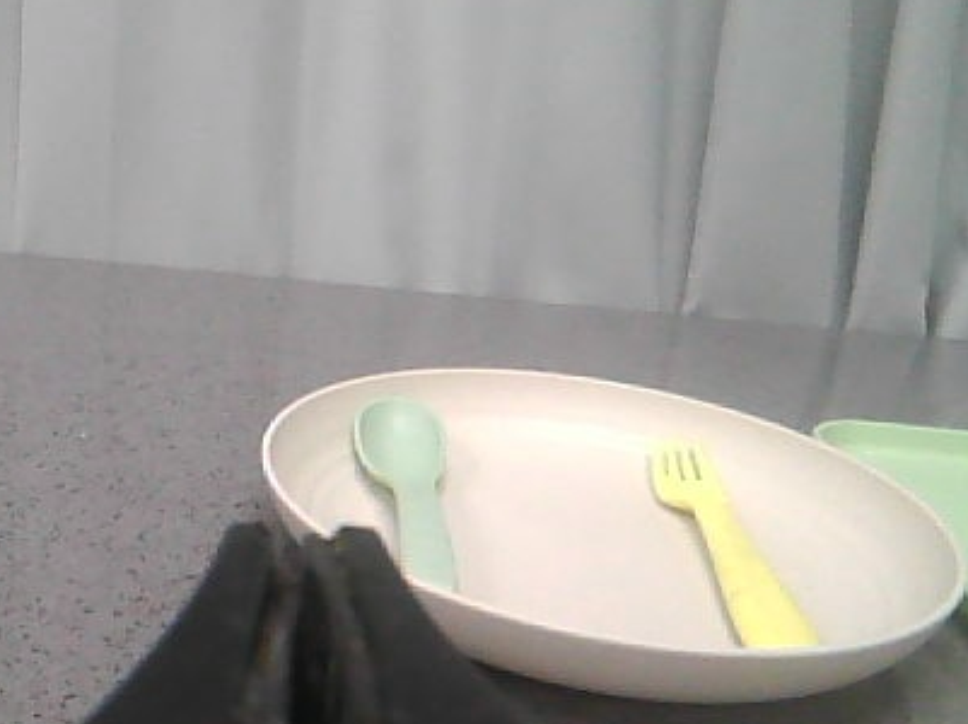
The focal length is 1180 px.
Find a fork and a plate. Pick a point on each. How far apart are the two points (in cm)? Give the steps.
Fork: at (764, 611), depth: about 35.4 cm
Plate: at (587, 592), depth: about 37.9 cm
Gap in the image plane: about 4.6 cm
Depth gap = 37.9 - 35.4 = 2.5 cm
Straight-line distance = sqrt(gap in the image plane^2 + depth gap^2) = sqrt(4.6^2 + 2.5^2) = 5.2 cm
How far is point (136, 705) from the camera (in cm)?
8.3
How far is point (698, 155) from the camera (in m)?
0.754
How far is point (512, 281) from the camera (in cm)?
78.0
